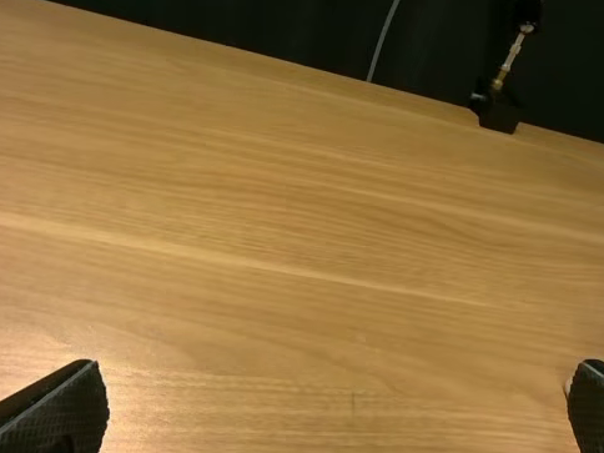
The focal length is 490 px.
For the point at 564,347 versus the point at 466,165, the deeper object is the point at 466,165.
The nearer to the camera, of the point at 175,416 and the point at 3,240, is the point at 175,416.
The distance separating the point at 466,165 and the point at 534,361 is roughly 9.5 inches.
The distance of the point at 8,161 from the point at 487,28 is about 22.2 inches.
In this image, the depth of the point at 534,361 is roughly 12.0 inches.
The 3D distance between the point at 175,416 and the point at 564,347 comes to 10.0 inches.
